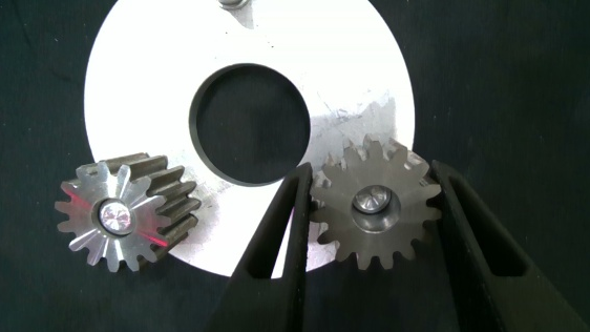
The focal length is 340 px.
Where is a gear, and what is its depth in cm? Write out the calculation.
Location: (129, 206)
Opposite edges: (117, 157), (139, 267)
Span in the image = √((139 − 117)² + (267 − 157)²) = 112 px
Real span ≈ 4.0 cm
Depth = focal length × real span / span in the image = 340 × 4.0 / 112 = 12.1 cm
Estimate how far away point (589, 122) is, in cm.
14.6
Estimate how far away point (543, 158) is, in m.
0.149
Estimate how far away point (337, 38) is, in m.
0.133
